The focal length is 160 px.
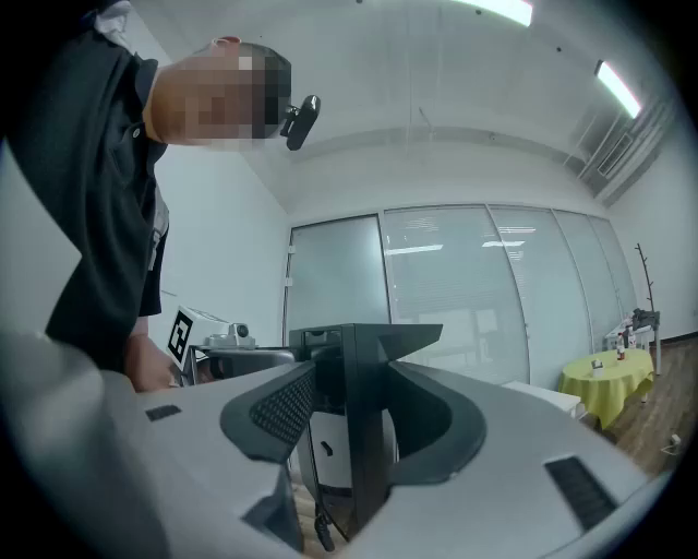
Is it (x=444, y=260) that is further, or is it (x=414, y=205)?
(x=414, y=205)

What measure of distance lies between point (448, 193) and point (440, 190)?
93 millimetres

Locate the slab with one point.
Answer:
(366,437)

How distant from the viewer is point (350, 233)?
1.476 metres

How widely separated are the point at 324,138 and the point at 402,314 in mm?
2059

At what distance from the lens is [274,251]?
1.347m

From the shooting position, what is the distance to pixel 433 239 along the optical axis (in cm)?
130.3

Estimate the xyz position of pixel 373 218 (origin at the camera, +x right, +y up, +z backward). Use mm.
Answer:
(213, 568, -1477)

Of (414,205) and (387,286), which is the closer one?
(387,286)

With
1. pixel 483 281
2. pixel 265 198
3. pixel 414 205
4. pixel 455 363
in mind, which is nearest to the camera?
pixel 455 363

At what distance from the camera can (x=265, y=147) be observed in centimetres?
138.3

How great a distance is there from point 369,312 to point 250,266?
3.032 feet

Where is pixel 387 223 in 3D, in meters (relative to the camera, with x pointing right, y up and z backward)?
(0.335, 0.512, -1.431)

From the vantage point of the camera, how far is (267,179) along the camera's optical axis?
51.45 inches

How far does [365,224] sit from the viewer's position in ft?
4.833

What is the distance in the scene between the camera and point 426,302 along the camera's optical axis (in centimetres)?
116.6

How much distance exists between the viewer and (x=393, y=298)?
1.207 m

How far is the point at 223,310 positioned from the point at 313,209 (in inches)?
50.47
